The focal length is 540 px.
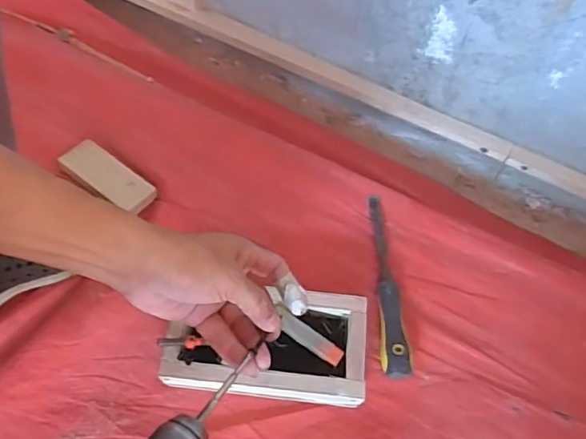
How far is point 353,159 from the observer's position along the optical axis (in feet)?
2.60

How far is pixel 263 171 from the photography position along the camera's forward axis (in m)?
0.72

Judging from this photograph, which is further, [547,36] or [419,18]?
[419,18]

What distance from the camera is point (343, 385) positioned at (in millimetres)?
546

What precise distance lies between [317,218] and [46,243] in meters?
0.37

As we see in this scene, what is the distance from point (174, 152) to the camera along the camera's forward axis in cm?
72.5

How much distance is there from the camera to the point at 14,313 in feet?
2.04

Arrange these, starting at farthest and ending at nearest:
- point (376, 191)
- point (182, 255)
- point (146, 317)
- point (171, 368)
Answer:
point (376, 191)
point (146, 317)
point (171, 368)
point (182, 255)

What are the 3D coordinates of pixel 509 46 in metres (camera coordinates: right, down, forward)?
(0.254, -0.202, 0.629)

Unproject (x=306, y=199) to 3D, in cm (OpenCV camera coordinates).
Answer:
(1.7, -2.6, 70.7)

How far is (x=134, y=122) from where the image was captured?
744 millimetres

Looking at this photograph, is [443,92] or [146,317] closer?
[146,317]

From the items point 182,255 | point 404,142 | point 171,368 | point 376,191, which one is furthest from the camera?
point 404,142

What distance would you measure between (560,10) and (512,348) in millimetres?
371

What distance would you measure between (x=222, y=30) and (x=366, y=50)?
24.1cm

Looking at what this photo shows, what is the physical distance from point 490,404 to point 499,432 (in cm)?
2.9

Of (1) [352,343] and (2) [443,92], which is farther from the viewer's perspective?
(2) [443,92]

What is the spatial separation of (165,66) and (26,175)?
515 millimetres

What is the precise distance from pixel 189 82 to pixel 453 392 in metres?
0.58

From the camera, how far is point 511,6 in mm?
591

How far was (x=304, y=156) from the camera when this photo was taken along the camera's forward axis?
736 mm

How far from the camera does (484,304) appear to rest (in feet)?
2.10

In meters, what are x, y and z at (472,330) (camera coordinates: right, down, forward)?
(0.210, 0.129, 0.626)
